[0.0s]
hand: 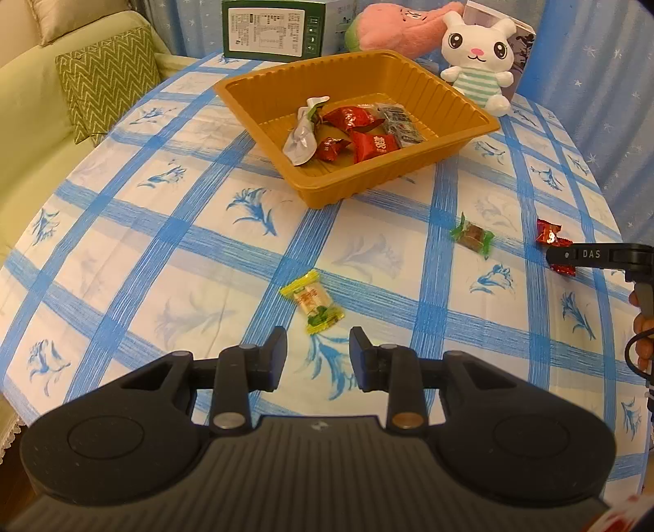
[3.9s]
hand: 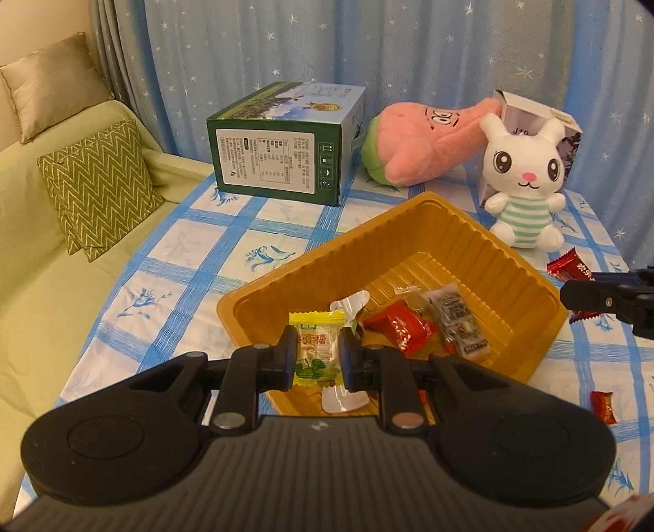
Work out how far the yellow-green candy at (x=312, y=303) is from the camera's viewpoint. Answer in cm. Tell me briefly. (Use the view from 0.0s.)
The camera is 22.0 cm from the yellow-green candy at (x=312, y=303).
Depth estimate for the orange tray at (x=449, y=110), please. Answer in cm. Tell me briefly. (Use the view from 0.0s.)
It's roughly 33.5 cm from the lens.
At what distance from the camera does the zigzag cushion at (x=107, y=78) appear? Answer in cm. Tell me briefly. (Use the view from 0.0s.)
Somewhere near 74.9 cm.
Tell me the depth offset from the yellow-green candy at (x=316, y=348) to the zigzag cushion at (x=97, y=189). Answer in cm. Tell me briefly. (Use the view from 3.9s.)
It's 66.6 cm deeper.
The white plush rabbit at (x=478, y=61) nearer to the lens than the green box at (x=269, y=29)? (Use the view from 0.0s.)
Yes.
